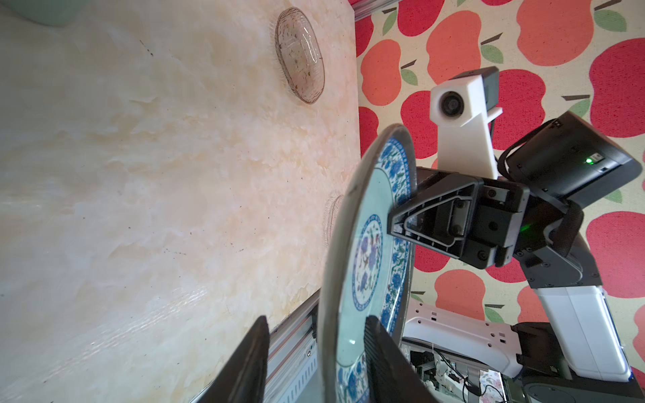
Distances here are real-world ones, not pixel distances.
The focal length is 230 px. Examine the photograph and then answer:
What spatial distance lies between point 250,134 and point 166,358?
0.265 m

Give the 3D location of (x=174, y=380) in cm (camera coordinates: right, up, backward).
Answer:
(-14.9, -17.8, -23.4)

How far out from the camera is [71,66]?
0.176 m

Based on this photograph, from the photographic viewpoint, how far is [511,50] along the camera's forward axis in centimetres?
56.7

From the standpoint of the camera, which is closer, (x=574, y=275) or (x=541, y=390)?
(x=574, y=275)

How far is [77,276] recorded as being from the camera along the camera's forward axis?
0.176 meters

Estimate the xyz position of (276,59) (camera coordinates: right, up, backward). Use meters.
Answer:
(-0.070, 0.218, -0.383)

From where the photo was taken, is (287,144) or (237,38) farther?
(287,144)

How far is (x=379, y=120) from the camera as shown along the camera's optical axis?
753 mm

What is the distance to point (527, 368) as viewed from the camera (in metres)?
0.352

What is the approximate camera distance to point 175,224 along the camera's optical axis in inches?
9.36

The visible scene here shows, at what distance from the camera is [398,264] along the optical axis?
0.221 meters

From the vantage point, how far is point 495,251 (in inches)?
7.24

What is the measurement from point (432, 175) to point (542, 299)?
9.47 inches

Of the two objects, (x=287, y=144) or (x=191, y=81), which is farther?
(x=287, y=144)

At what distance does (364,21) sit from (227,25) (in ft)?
2.022

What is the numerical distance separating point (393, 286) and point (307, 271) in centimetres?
25.8
